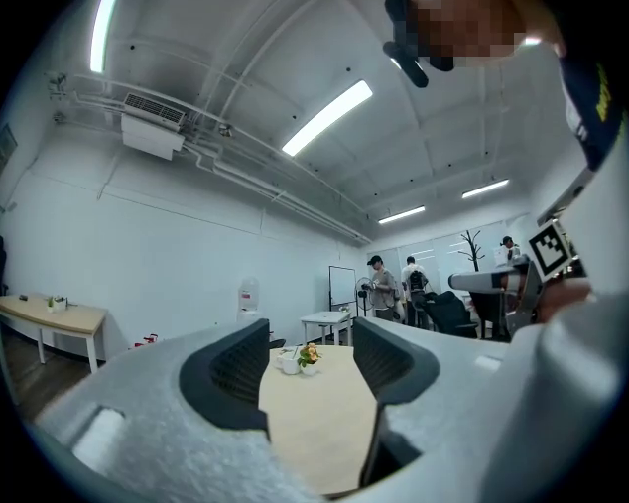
> Point to any cup.
(288, 362)
